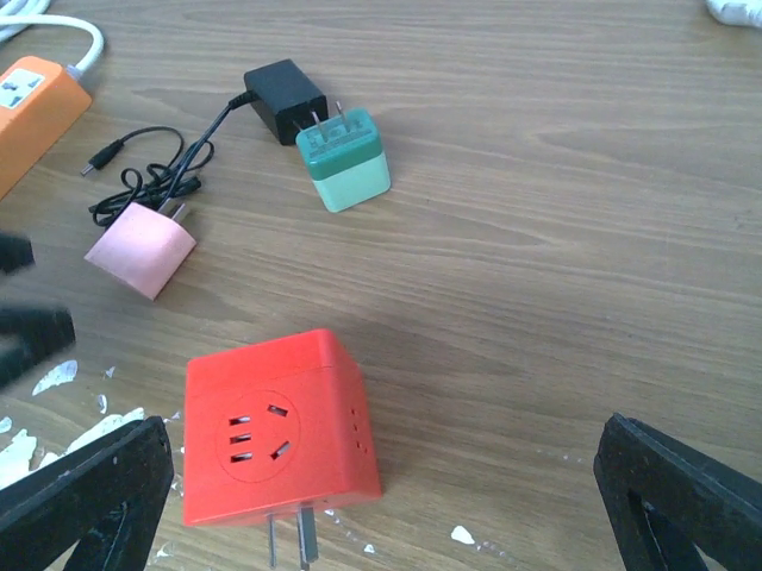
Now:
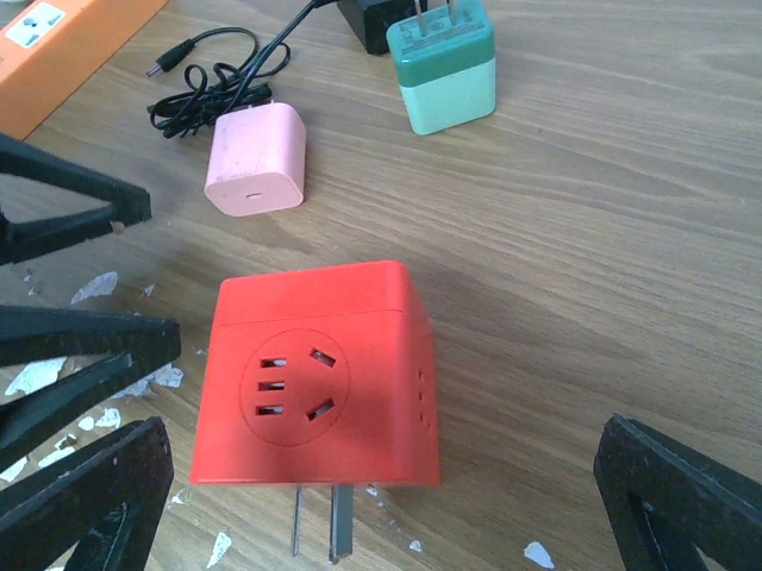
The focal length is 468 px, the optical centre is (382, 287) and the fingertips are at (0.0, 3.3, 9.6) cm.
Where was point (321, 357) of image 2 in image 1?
[276, 410]
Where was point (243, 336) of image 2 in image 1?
[212, 403]
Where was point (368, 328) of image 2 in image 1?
[309, 383]
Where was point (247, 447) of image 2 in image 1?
[227, 489]
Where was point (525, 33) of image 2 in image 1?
[407, 122]
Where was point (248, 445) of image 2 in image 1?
[228, 487]
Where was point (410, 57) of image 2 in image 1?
[316, 159]
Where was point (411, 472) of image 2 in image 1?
[353, 485]
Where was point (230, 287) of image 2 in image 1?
[196, 365]
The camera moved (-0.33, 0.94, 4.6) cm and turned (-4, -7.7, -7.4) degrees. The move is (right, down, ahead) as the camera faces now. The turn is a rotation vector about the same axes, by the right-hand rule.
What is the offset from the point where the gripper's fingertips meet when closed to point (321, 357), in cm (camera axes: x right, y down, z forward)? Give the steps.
In image 1: (276, 410)
Lens distortion: small
With the camera's turn undone = (276, 410) rotated by (4, 7.7, 7.4) degrees = (329, 363)
Shift in x = 329 - 321 = 8 px, too small to triangulate
Depth ~ 12.5 cm
Right of the camera = (x - centre x) * depth / focal length = (321 - 382) * 12.5 / 468 = -1.6 cm
Down from the camera = (y - centre y) * depth / focal length = (357 - 287) * 12.5 / 468 = 1.9 cm
From the fingertips = (right, down, depth) - fingertips = (-1.6, 1.9, 12.5) - (0.0, 3.3, 9.6) = (-1.6, -1.4, 2.9) cm
Is that point where the fingertips would close? no
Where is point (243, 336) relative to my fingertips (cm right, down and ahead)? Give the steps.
In image 1: (212, 403)
Lens distortion: small
With the camera's turn undone = (212, 403) rotated by (4, 7.7, 7.4) degrees = (271, 347)
Shift in x = 271 - 243 = 28 px
Pixels from centre = 271 - 382 = -111 px
Depth = (focal length * move right - pixels from centre * move ahead) / shift = (468 * (-0.33) - (-111) * 4.6) / 28 = (-154.44 - (-510.6)) / 28 = 356.16 / 28 = 12.7 cm
Right of the camera = (x - centre x) * depth / focal length = (243 - 382) * 12.7 / 468 = -3.8 cm
Down from the camera = (y - centre y) * depth / focal length = (336 - 287) * 12.7 / 468 = 1.3 cm
From the fingertips = (right, down, depth) - fingertips = (-3.8, 1.3, 12.7) - (0.0, 3.3, 9.6) = (-3.8, -2.0, 3.1) cm
Is that point where the fingertips would close? no
